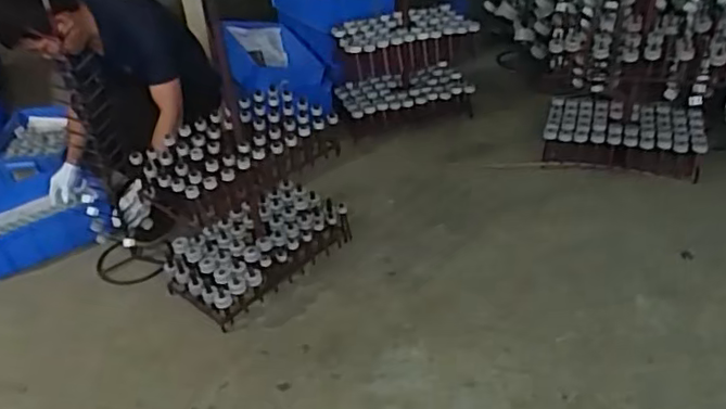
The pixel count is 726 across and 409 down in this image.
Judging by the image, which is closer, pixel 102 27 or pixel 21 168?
pixel 102 27

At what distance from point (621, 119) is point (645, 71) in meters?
0.19

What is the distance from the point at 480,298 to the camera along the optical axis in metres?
1.72

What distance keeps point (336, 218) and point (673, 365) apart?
0.93 metres

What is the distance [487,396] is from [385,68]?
4.220 feet

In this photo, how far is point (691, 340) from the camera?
152.2 centimetres

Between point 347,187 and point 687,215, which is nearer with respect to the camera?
point 687,215

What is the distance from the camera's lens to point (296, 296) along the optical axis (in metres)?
1.76

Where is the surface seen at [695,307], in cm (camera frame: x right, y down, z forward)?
(81.4, 25.3, 159.1)

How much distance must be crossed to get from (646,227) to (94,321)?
1518mm

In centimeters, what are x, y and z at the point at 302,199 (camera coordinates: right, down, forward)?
(-18.0, -1.6, 191.6)

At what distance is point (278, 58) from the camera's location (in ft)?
8.51

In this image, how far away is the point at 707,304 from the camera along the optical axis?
1.59 meters

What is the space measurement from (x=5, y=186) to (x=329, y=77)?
3.905 ft

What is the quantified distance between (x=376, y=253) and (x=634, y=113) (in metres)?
0.91

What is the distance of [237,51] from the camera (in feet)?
8.64

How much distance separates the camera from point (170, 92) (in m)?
1.94

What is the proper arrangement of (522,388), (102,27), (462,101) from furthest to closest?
(462,101)
(102,27)
(522,388)

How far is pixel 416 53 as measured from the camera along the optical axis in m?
2.28

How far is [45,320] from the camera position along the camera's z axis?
169.4cm

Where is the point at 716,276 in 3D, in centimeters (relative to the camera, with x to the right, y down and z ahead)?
(90.2, 18.3, 165.6)

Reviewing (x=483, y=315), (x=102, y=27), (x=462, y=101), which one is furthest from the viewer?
(x=462, y=101)

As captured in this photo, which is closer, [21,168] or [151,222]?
[151,222]
